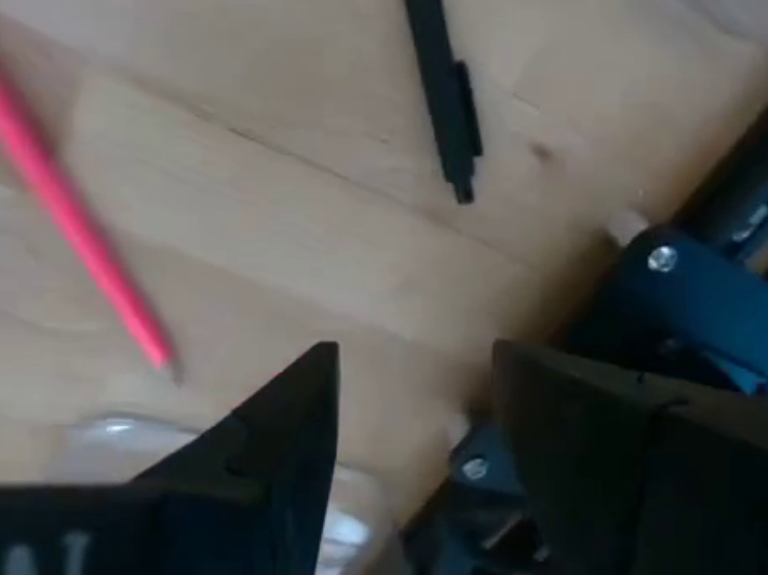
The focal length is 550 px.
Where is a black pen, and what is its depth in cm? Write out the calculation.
Pixel: (444, 78)
Opposite edges: (423, 87), (469, 77)
Apparent size = √((469 − 423)² + (87 − 77)²) = 47 px
Actual size ≈ 1.4 cm
Distance from the camera = focal length × actual size / apparent size = 550 × 1.4 / 47 = 16.4 cm
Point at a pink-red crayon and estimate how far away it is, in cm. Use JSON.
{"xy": [31, 161], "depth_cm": 15.5}
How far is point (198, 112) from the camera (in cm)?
15.7
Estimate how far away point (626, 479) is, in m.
0.065
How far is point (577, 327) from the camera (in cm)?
17.8
